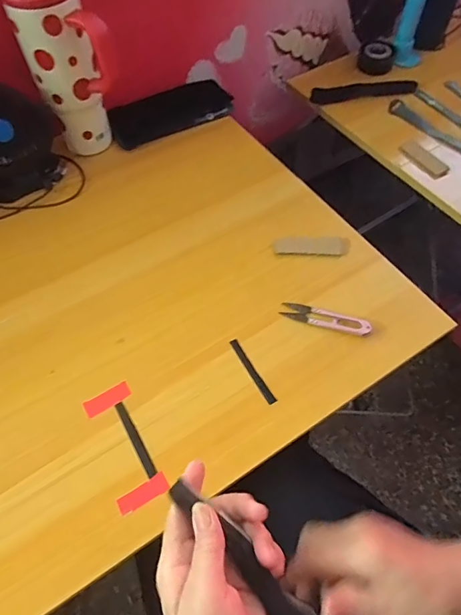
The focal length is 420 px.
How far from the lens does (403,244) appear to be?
3.568ft

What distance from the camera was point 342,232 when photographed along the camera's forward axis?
56.1cm

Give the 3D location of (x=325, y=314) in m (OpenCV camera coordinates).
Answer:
(0.110, 0.008, 0.493)

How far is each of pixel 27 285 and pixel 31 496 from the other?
251 mm

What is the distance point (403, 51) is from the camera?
2.686 ft

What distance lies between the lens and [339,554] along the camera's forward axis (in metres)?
0.316

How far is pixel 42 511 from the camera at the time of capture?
400 millimetres

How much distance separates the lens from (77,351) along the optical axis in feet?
1.564

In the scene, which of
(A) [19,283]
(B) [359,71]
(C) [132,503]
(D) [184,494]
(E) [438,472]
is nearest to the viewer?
(D) [184,494]

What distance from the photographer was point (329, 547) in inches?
12.77

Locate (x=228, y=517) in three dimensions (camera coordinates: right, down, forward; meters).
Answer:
(-0.002, 0.155, 0.314)

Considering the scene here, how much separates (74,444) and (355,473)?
0.707 meters

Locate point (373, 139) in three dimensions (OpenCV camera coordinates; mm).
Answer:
(247, -290, 732)

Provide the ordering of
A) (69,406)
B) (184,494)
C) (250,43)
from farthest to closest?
(250,43) → (69,406) → (184,494)

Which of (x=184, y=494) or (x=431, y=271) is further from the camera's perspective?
(x=431, y=271)

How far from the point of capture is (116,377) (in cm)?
46.1

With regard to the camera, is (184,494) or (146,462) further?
(146,462)

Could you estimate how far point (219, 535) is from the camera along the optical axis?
288 millimetres

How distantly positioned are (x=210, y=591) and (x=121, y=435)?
0.200 m

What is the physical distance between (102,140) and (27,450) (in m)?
0.458

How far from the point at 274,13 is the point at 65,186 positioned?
0.480m

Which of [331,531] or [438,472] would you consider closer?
[331,531]

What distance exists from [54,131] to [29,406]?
1.323 ft
